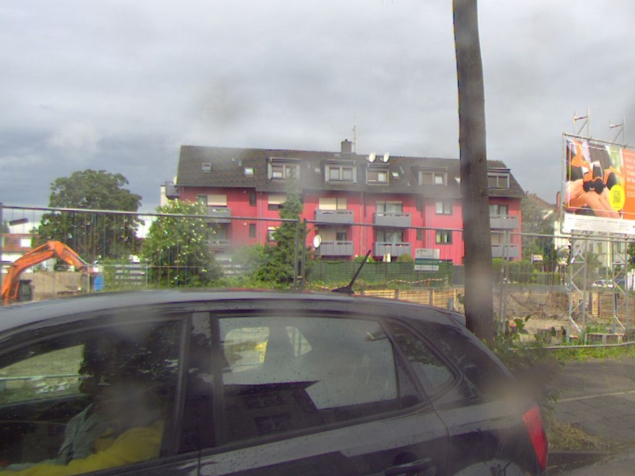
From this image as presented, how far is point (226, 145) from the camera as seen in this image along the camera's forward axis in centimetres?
6769

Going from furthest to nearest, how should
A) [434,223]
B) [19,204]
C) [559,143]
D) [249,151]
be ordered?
[249,151] → [559,143] → [434,223] → [19,204]

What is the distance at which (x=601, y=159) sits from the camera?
1474cm

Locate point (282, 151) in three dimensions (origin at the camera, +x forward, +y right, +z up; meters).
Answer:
(67.69, -3.29, 8.27)

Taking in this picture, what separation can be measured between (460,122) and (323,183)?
56749 millimetres

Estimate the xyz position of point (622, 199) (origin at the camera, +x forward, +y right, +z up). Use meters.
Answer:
(15.13, 7.14, 0.87)

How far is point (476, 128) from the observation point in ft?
20.2

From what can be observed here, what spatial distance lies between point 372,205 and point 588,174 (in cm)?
5080

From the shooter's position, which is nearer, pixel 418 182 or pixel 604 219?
pixel 604 219

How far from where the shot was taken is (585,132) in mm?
14638

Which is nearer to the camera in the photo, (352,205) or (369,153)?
(352,205)

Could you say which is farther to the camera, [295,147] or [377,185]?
[295,147]

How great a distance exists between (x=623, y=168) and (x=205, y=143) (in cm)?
5591

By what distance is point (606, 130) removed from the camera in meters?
15.6

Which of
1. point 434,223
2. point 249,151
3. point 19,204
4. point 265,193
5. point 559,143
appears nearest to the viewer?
point 19,204

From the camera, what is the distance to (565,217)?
14.3 meters

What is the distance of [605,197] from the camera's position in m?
14.8

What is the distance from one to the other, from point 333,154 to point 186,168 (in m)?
13.5

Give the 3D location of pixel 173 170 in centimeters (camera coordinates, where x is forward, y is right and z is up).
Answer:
(6510, -1339, 612)

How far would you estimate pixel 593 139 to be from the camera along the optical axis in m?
14.7

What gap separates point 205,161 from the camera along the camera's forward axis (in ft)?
211

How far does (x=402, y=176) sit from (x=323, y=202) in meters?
8.90

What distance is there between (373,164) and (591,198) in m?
51.4
